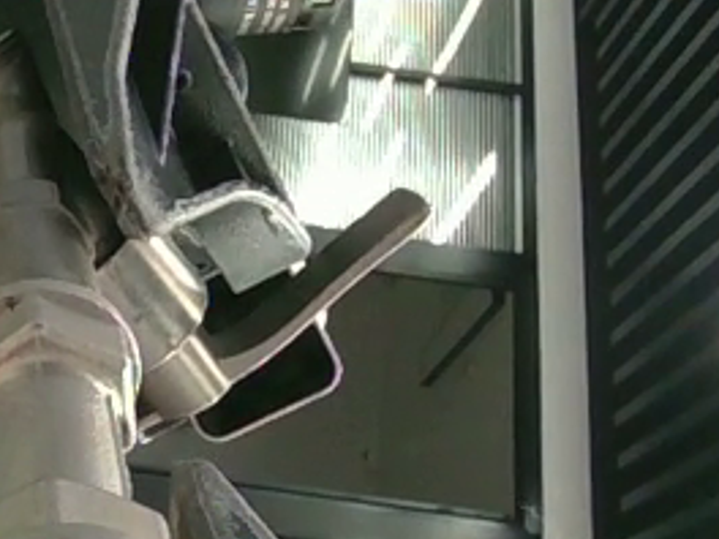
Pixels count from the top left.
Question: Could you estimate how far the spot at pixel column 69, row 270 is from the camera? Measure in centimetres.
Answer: Roughly 16.1 centimetres

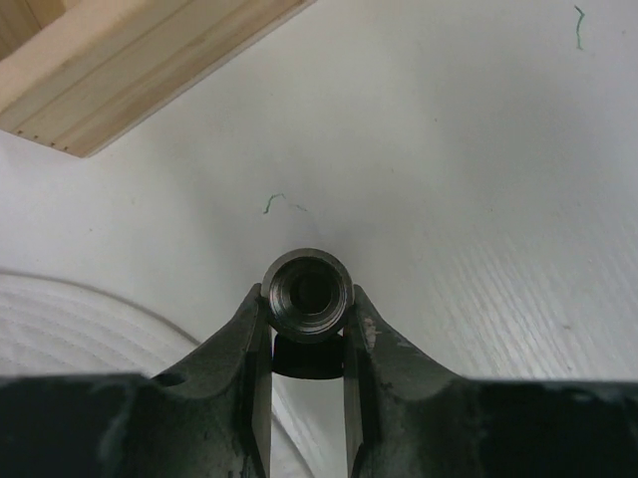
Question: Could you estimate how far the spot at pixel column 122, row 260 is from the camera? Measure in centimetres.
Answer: Roughly 18.6 centimetres

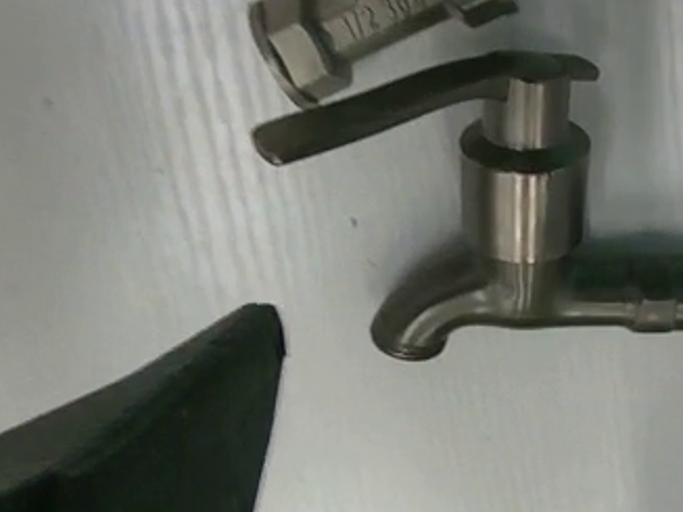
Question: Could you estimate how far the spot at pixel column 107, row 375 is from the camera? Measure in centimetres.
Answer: Roughly 26.0 centimetres

